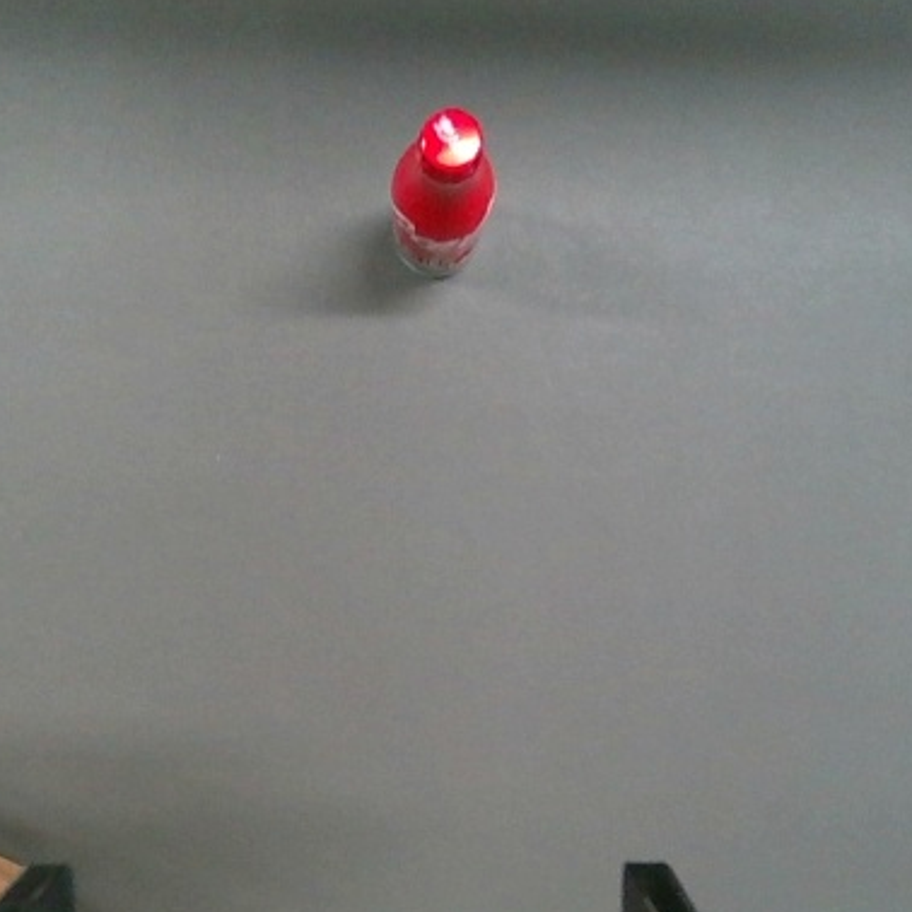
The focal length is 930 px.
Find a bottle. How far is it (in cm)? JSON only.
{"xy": [442, 184], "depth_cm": 41.3}
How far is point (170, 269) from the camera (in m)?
0.557
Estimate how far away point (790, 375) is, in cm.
57.1
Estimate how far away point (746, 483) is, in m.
0.580
